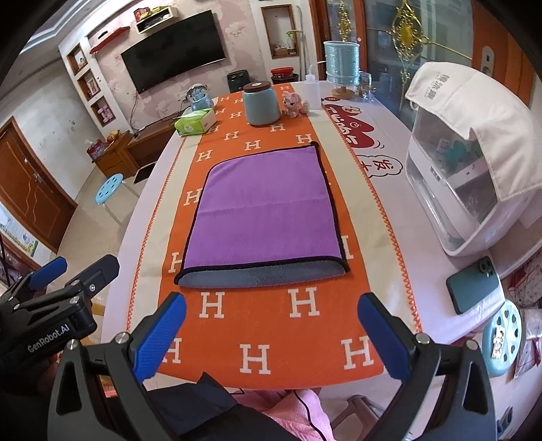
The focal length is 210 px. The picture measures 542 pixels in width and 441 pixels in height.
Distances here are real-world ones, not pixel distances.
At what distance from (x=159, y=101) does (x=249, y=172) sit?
92.23 inches

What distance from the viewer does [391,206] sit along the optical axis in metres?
0.37

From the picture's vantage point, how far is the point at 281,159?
486 millimetres

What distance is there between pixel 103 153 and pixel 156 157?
741 mm

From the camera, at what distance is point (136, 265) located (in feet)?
1.30

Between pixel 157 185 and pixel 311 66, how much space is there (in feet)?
6.20

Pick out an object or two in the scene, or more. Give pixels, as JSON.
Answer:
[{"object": "dark phone", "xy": [474, 285]}, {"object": "white appliance", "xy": [467, 176]}]

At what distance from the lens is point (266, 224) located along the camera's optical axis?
38.9 centimetres

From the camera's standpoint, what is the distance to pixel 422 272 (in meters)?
0.28

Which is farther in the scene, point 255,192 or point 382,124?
point 382,124

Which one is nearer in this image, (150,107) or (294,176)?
(294,176)

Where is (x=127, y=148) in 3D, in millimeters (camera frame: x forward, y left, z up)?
(1900, 1743, 1024)

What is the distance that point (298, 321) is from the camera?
287mm

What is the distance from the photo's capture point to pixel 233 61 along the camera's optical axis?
158.8 centimetres

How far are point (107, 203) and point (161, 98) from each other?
4.666ft

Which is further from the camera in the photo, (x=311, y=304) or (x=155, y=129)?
(x=155, y=129)

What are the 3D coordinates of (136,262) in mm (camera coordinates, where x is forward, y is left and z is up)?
(399, 311, -67)

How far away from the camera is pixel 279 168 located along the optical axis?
1.540 ft
